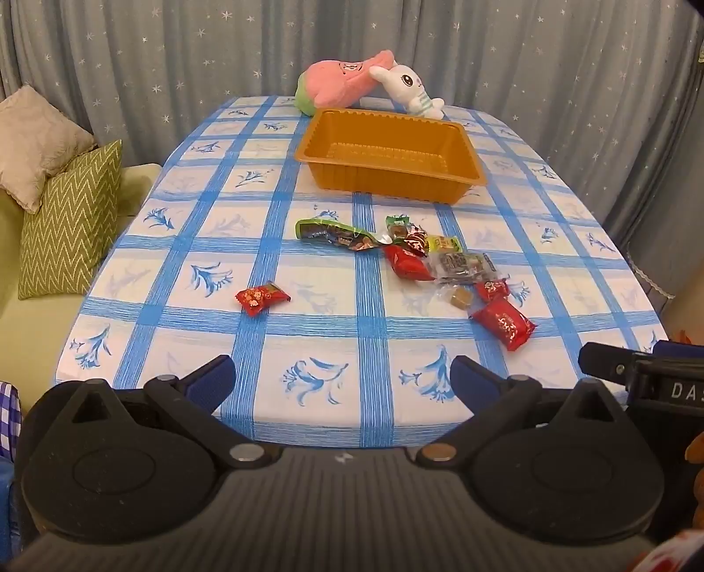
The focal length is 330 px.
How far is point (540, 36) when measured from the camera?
0.659 metres

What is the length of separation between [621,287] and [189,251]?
0.618 metres

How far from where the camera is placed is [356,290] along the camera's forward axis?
34.7 centimetres

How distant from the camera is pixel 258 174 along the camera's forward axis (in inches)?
19.74

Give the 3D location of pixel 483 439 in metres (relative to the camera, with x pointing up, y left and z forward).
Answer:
(-0.036, -0.031, 0.062)

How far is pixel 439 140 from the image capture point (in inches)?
21.75

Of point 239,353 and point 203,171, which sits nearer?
point 239,353

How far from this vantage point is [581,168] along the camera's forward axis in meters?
1.009

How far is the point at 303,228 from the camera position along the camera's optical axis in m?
0.368

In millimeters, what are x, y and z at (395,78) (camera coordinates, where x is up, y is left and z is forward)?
(425, -111, 600)

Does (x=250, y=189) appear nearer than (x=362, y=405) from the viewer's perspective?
No

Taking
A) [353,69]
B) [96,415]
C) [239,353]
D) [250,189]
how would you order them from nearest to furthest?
[96,415] < [239,353] < [250,189] < [353,69]

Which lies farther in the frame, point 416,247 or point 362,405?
point 416,247

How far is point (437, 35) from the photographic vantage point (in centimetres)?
70.9

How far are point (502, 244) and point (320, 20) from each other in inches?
31.97

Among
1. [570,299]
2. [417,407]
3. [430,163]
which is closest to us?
[417,407]

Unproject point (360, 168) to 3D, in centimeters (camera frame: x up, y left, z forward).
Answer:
(14.9, -2.3, 42.8)

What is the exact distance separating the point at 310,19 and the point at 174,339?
2.927ft

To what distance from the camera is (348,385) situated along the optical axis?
0.272 m

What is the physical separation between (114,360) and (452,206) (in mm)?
485

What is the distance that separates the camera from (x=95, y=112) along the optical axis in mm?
791

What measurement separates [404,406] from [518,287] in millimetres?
215

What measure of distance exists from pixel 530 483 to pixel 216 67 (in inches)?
42.25
